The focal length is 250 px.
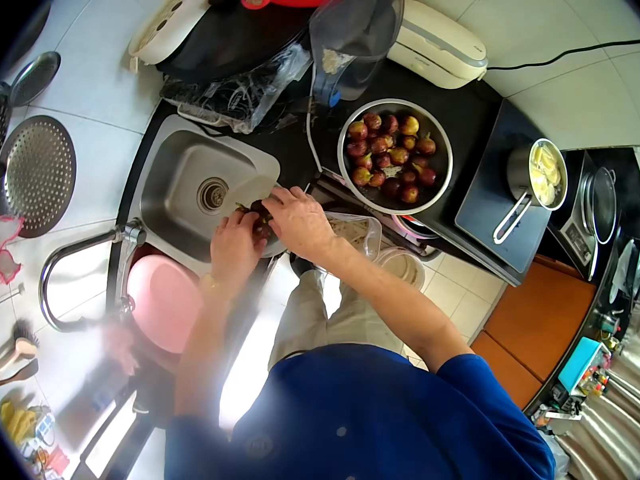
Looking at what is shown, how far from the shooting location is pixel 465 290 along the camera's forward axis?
1.449 meters

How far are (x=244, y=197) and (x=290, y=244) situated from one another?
0.194 metres

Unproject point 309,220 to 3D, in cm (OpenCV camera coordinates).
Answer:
(-1.6, -3.1, 38.8)

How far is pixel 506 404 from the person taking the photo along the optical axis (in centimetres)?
16.7

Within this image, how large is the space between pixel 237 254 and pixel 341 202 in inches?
35.86

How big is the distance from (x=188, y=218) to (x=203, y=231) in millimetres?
75

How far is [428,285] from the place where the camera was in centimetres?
141.2

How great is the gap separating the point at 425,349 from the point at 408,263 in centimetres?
112.0

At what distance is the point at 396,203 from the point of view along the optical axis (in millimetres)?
496

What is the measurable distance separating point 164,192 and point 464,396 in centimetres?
82.3

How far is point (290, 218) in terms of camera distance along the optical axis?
38.0 cm

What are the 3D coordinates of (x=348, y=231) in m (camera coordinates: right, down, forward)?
(0.146, -0.047, 1.279)

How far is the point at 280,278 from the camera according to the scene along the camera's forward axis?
1.353 meters

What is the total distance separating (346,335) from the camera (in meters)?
0.562

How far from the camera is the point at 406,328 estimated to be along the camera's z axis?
13.68 inches

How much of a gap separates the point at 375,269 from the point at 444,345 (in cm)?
15.7

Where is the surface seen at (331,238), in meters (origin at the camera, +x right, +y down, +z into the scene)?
(0.017, -0.002, 0.386)

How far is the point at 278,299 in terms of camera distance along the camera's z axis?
1282 mm
